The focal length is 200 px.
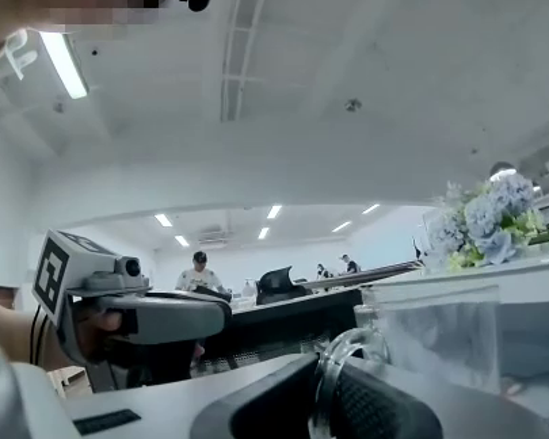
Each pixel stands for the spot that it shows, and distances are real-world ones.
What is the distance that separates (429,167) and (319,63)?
9.698 ft

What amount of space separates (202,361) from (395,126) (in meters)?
4.020

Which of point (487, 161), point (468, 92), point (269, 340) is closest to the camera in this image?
point (269, 340)

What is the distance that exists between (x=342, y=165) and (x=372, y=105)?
1074mm

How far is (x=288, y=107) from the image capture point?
9.395ft

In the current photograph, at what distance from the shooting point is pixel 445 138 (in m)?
3.077

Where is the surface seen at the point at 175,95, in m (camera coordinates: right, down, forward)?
(-1.299, -1.562, 2.457)

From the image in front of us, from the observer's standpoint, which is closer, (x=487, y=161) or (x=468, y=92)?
(x=468, y=92)

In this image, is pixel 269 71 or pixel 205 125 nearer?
pixel 269 71

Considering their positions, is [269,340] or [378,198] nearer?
[269,340]

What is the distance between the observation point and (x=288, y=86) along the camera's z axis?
2.537 meters

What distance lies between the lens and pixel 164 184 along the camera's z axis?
2538 mm

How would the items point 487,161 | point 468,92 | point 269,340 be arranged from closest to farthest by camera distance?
point 269,340 < point 468,92 < point 487,161

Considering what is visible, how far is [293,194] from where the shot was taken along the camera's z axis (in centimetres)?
280.2

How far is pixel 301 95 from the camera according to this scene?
268.0 centimetres

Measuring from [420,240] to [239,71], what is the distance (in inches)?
218.79

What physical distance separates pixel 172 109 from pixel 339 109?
2.331 meters

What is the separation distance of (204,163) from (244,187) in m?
0.617

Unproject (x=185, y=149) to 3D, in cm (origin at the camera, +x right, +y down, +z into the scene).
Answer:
(-118.4, -91.4, 269.7)

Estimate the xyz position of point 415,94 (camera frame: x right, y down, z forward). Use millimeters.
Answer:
(1979, -2010, 2437)

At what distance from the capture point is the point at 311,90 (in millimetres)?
2586

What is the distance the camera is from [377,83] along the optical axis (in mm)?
2391

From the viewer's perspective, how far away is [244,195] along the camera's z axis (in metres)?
2.678
